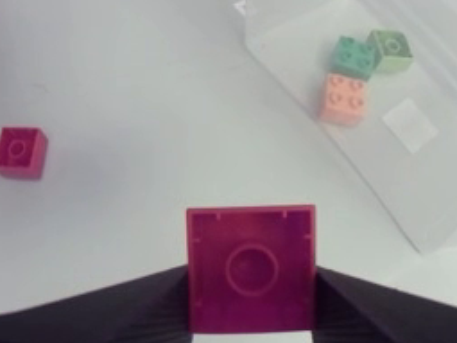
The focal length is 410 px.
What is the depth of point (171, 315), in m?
0.078
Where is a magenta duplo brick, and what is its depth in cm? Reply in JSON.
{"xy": [251, 268], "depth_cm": 9.9}
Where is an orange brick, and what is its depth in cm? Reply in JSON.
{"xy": [344, 97], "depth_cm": 29.4}
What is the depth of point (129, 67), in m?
0.306
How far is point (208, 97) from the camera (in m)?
0.304
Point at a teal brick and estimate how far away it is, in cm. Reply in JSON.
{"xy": [353, 54], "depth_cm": 31.3}
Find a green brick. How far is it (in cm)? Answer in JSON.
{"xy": [391, 49], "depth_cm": 32.1}
